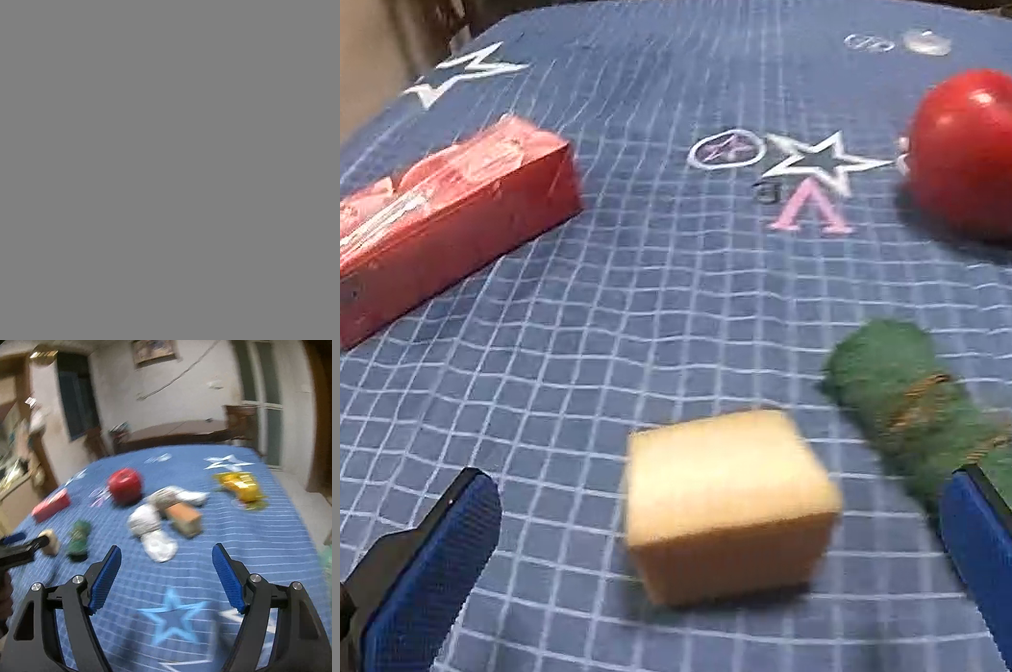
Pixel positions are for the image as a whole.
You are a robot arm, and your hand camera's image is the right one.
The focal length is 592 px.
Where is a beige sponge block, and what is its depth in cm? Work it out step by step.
Location: (727, 519)
Endpoints: (622, 525), (838, 488)
Size in the image = √((838 - 622)² + (525 - 488)²) = 219 px
Real size ≈ 4.8 cm
Distance = focal length × real size / size in the image = 592 × 4.8 / 219 = 13.0 cm
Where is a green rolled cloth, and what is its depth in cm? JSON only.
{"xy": [933, 413], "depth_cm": 16.2}
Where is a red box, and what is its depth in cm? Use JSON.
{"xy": [433, 221], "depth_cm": 22.2}
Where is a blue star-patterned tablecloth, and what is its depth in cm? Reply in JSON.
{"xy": [626, 279], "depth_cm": 24.1}
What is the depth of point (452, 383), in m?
0.20
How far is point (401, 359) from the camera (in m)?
0.21
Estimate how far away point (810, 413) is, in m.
0.19
